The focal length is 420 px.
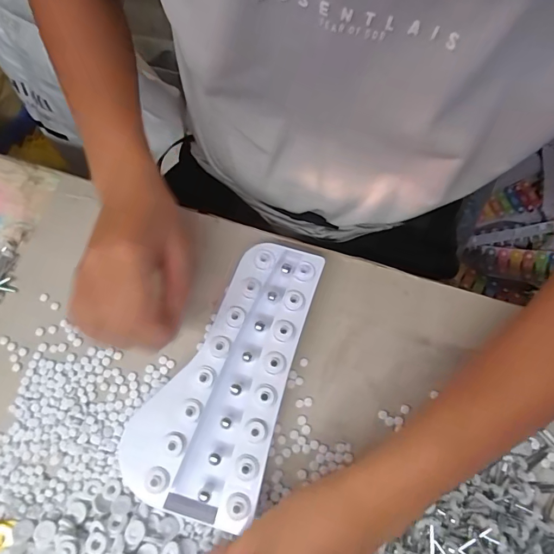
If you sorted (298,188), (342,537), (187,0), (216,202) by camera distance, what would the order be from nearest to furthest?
(342,537) → (187,0) → (298,188) → (216,202)

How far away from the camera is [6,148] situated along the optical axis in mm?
1125

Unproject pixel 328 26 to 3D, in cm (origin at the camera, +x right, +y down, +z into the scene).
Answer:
(3.3, -16.1, 26.7)

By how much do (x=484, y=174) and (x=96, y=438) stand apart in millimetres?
392

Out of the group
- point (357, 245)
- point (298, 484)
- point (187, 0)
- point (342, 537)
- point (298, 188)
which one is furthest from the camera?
point (357, 245)

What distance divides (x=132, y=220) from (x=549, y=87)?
0.29 meters

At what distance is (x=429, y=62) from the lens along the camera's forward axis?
268mm

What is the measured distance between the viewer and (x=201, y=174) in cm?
52.7

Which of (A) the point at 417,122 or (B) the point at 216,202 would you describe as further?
(B) the point at 216,202

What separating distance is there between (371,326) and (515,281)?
74.2cm

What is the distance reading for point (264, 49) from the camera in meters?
0.30

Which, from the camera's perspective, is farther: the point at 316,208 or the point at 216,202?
the point at 216,202

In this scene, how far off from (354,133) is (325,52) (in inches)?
2.87

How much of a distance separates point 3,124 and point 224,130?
1033 mm

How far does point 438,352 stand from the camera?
371 mm

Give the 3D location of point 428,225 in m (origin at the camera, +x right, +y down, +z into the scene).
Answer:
(0.176, -0.060, 0.484)

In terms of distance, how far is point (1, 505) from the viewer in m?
0.34

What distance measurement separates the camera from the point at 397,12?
248 millimetres

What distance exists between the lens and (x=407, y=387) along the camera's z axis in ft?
1.20

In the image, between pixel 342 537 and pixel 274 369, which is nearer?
pixel 342 537

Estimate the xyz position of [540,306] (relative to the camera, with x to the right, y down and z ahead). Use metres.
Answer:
(0.200, 0.022, 0.316)

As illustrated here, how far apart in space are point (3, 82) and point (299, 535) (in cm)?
128.4

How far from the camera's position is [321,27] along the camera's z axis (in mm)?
271
